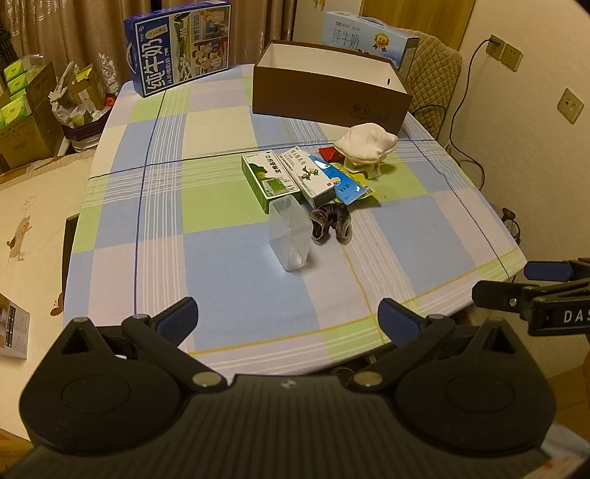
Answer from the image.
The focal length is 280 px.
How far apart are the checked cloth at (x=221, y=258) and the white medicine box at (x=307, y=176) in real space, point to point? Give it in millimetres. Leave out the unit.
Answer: 170
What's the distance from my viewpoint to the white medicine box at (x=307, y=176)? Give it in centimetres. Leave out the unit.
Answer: 39.7
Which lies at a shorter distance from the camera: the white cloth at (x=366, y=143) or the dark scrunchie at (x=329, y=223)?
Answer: dark scrunchie
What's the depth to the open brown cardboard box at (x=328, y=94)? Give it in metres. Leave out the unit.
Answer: 0.523
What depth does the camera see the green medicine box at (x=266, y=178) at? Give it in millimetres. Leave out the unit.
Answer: 419
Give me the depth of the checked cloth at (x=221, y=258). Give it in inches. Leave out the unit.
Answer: 14.2
